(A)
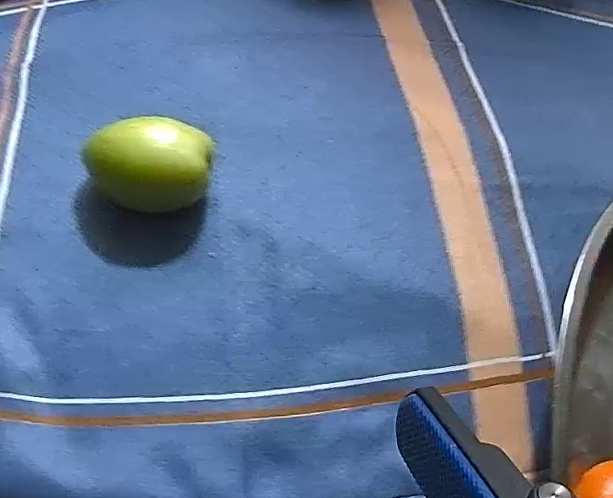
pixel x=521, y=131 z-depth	9.2 in
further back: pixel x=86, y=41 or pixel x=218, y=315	Pixel x=86, y=41
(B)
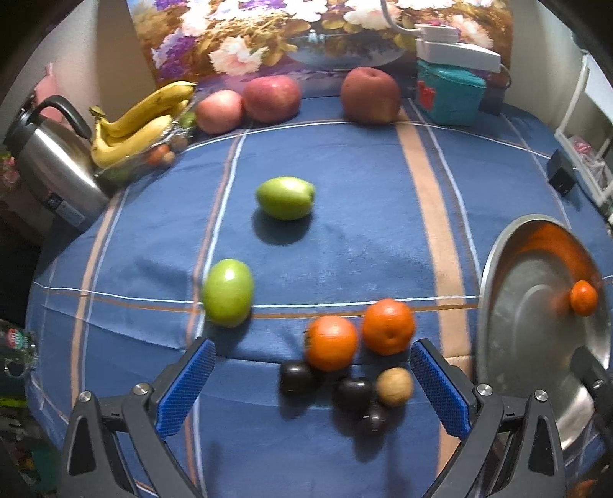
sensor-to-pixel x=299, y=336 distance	6.4 in
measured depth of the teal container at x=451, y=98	7.6 in
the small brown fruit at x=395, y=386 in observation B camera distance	4.9 in
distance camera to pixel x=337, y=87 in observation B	10.5 in
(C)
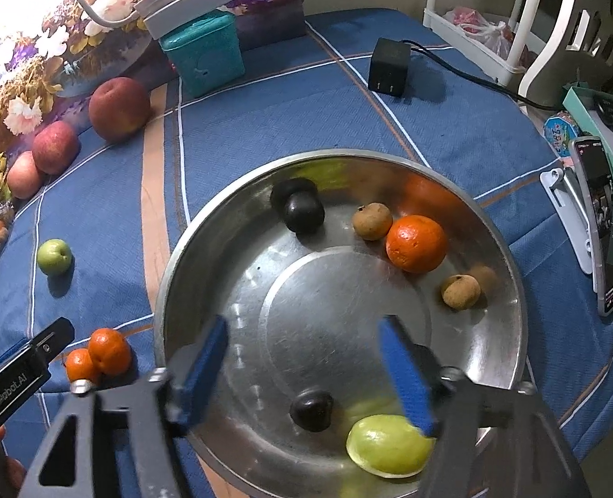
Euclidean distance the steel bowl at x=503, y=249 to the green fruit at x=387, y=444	5.2 in
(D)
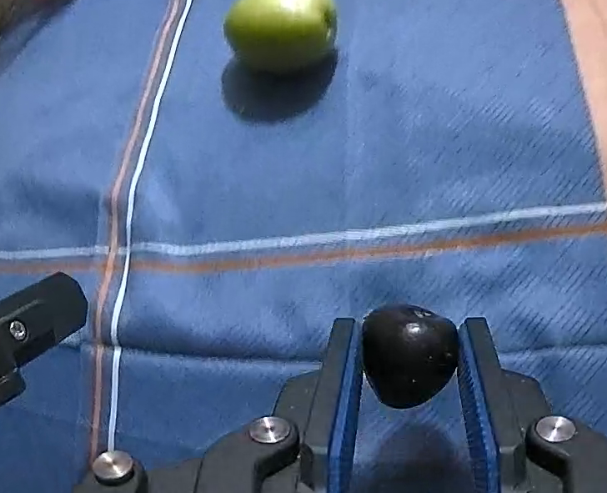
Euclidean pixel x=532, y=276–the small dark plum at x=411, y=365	2.5 in
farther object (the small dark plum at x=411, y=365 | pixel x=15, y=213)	Pixel x=15, y=213
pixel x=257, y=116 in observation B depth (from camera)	9.9 in
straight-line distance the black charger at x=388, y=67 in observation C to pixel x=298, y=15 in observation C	7.0 in
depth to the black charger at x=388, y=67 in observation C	8.3 in
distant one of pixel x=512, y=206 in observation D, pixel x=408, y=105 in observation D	Pixel x=408, y=105 in observation D
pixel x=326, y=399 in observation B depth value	5.7 in
